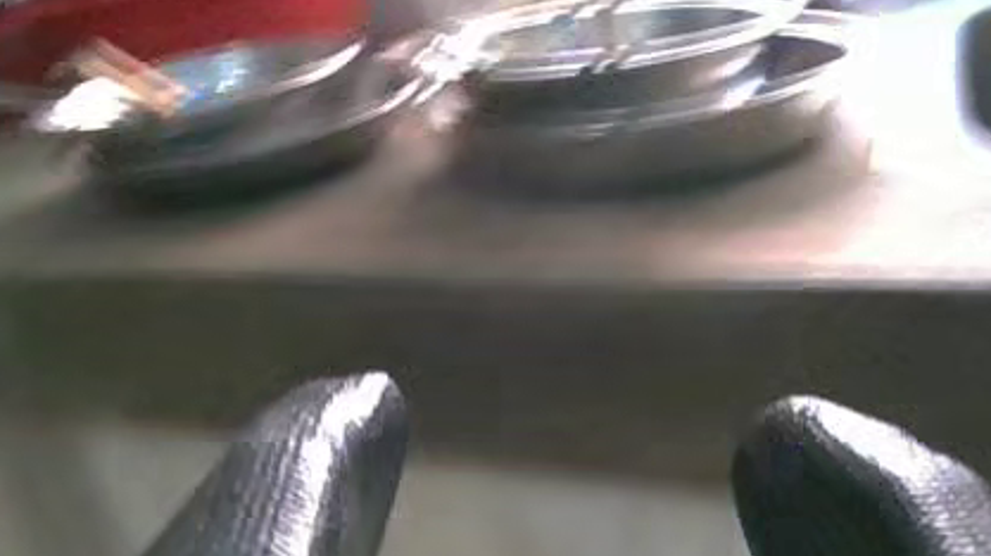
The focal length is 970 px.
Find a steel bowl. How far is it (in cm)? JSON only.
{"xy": [533, 72], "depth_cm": 35.7}
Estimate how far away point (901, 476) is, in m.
0.08
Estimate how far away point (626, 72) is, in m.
0.34
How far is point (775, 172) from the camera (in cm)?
36.7
